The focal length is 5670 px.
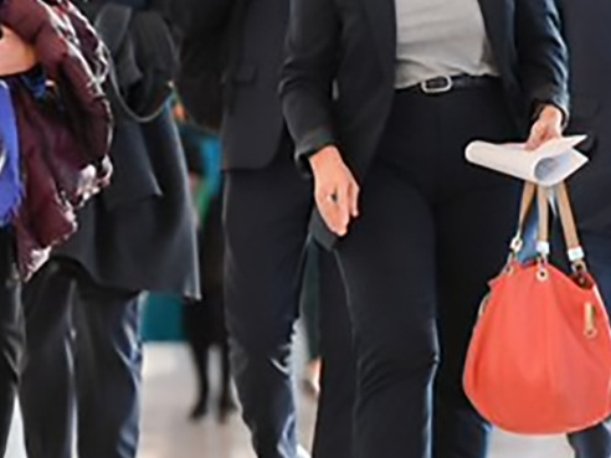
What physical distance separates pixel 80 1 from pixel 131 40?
35 cm

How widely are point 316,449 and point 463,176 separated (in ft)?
6.09

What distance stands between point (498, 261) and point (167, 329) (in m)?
20.3

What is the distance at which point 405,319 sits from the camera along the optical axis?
36.3ft

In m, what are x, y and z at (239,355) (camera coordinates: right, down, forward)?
(-0.16, 0.30, 13.48)

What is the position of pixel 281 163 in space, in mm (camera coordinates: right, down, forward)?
(-56, -152, 13104)

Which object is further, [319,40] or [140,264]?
[140,264]

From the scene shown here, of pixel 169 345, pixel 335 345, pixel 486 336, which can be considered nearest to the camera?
pixel 486 336

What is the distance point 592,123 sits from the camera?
13.4 meters

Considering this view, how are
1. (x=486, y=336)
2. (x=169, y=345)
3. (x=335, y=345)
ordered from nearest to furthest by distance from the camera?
(x=486, y=336)
(x=335, y=345)
(x=169, y=345)

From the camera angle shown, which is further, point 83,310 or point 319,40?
point 83,310

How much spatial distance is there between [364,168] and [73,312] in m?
3.72

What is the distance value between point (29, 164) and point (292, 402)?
147 centimetres

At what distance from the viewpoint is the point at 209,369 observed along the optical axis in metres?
25.5

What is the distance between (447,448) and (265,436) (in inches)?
75.1

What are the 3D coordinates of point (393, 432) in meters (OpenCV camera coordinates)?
(0.17, 0.40, 11.07)

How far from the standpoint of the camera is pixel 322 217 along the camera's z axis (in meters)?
11.6

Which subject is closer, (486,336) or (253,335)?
(486,336)

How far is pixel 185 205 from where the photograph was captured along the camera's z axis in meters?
14.3

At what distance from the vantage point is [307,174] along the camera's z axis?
11.9m

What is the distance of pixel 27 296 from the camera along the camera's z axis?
46.4ft

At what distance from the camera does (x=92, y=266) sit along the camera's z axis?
13859 millimetres

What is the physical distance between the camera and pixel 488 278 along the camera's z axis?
11390 millimetres
